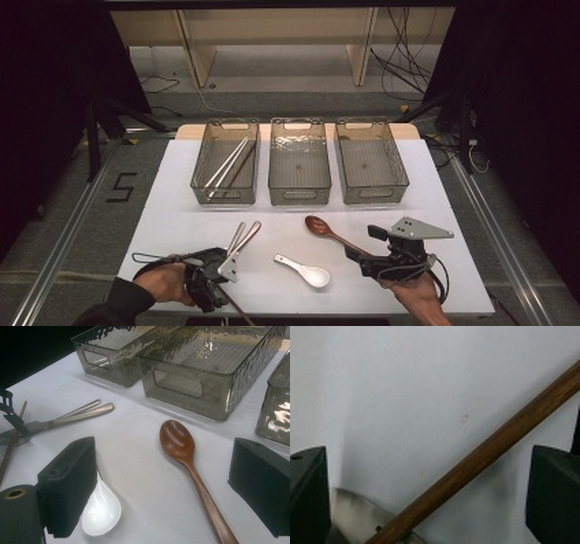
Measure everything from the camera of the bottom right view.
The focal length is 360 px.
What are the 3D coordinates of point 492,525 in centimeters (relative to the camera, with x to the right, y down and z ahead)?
(1.9, 3.0, 11.9)

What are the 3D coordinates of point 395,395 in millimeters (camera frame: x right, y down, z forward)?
(-13, -13, 115)

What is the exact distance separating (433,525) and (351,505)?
0.092 feet

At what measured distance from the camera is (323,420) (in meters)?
0.114

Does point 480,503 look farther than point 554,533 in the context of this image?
Yes

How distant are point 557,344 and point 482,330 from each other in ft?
0.079

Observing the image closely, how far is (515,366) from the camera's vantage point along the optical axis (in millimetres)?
117

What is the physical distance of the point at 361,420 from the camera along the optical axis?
0.115 meters

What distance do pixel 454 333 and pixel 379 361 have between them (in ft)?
0.084

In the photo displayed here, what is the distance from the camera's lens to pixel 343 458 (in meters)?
0.115

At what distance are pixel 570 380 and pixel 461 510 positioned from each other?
0.174 ft

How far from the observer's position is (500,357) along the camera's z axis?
0.116 meters

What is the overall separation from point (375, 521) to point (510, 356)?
0.069m

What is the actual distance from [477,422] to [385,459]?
0.106 feet

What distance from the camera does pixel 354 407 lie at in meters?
0.115

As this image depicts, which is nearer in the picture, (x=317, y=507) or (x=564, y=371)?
(x=317, y=507)

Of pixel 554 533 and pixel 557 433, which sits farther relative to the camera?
pixel 557 433

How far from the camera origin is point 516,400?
11.7 centimetres

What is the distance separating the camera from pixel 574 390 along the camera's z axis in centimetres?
11.4

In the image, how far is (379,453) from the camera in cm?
11.6

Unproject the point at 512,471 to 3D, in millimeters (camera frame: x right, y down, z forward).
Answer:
(25, 12, 119)
